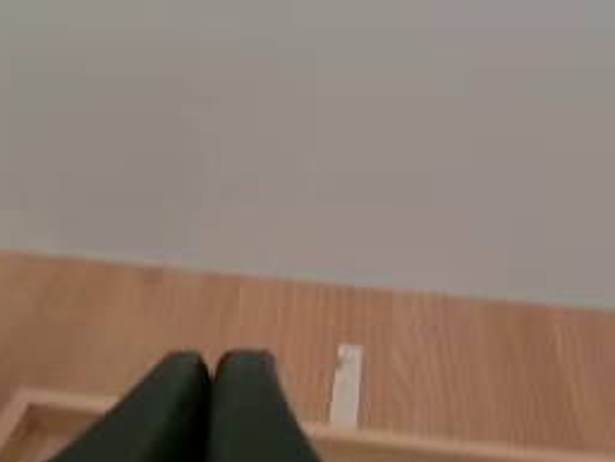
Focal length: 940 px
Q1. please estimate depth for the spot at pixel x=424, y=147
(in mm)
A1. 470mm.

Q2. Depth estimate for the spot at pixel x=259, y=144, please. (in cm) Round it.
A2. The spot at pixel x=259, y=144 sits about 48cm away.

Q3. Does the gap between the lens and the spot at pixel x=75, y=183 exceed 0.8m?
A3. No

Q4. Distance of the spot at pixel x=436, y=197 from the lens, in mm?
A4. Maybe 483mm.

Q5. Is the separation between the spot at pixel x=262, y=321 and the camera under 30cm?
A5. No

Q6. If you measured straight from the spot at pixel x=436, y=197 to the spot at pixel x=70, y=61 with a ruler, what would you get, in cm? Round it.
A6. About 20cm apart.

